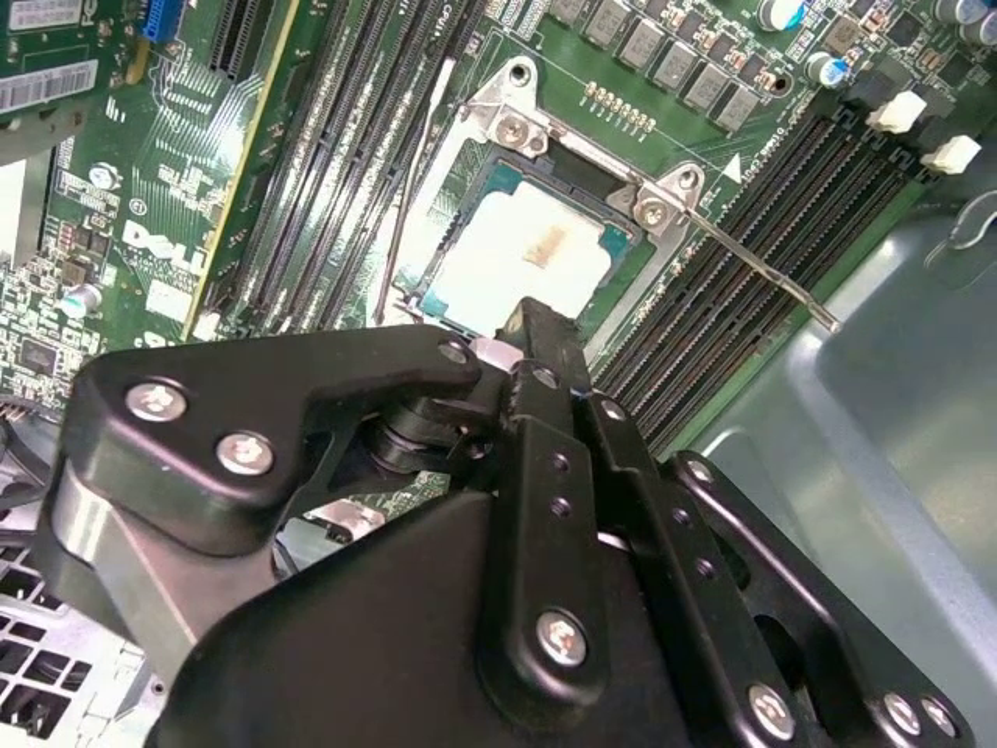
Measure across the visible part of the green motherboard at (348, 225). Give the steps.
Actual size ≈ 26.3 cm
Edges: (41, 225), (891, 225)
Apparent size = 891 - 41 = 850 px
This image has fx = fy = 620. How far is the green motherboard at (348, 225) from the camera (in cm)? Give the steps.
Depth = focal length · actual size / apparent size = 620 · 26.3 / 850 = 19.2 cm
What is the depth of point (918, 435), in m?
0.16
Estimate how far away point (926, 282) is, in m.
0.17
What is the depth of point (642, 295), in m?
0.20
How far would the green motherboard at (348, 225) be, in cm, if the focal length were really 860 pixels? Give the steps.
Depth = focal length · actual size / apparent size = 860 · 26.3 / 850 = 26.6 cm
